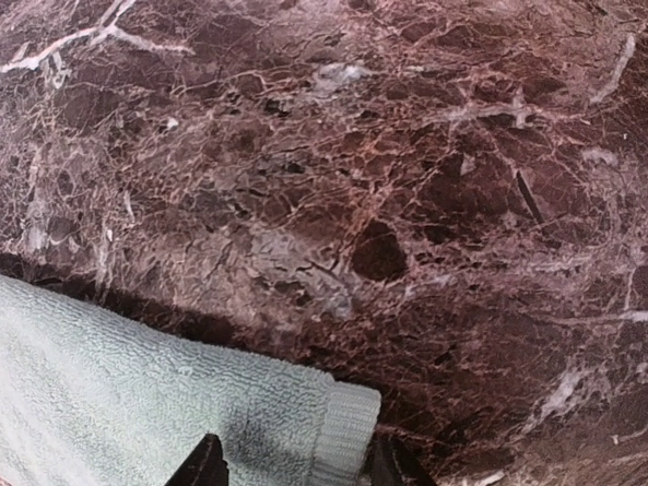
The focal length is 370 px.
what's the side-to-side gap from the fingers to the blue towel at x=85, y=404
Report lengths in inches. left by 3.0
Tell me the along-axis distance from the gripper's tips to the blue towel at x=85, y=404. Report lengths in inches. 0.7
